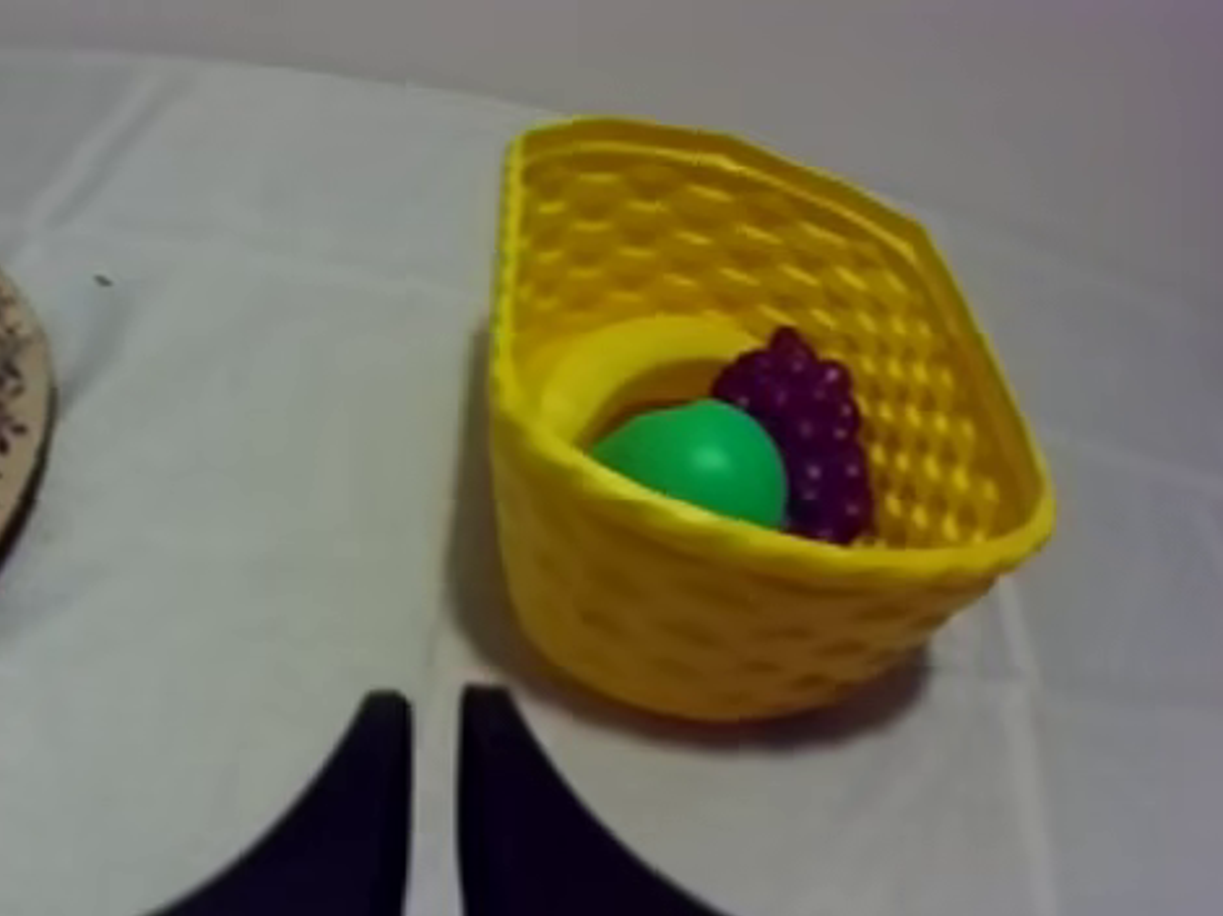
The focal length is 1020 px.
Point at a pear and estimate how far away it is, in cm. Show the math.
Location: (693, 459)
Endpoints: (625, 424), (784, 481)
Size in the image = sqrt((784 - 625)^2 + (481 - 424)^2) = 169 px
Real size: about 5.8 cm
Distance = focal length * real size / size in the image = 1020 * 5.8 / 169 = 35.0 cm
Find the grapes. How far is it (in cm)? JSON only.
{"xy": [813, 417], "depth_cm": 36.0}
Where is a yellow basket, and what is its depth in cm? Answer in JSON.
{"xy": [722, 620], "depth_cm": 25.8}
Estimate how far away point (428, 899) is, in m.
0.26
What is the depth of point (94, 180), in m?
0.48
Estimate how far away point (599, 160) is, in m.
0.38
